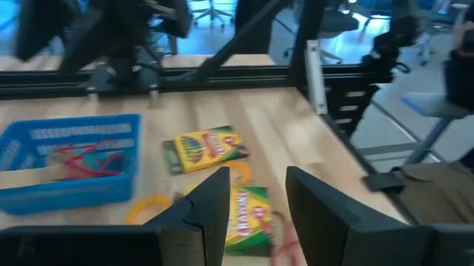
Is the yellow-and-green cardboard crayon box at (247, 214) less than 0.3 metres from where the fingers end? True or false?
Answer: true
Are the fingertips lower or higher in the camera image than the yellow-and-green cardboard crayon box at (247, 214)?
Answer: higher
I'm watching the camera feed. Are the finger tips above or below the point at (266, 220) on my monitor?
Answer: above
